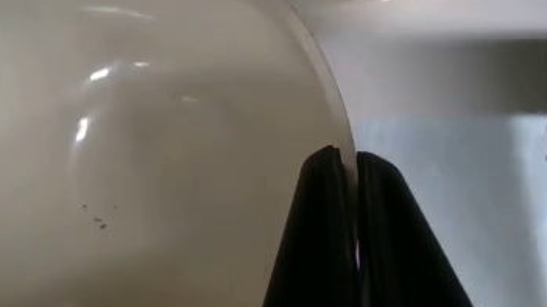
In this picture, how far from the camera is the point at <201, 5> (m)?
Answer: 0.157 m
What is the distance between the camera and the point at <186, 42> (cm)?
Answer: 17.1 cm
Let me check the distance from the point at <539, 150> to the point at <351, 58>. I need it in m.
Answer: 0.276 m
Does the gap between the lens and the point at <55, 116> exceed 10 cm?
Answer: Yes
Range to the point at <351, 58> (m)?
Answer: 0.520 m
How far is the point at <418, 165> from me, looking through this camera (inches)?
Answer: 24.7 in
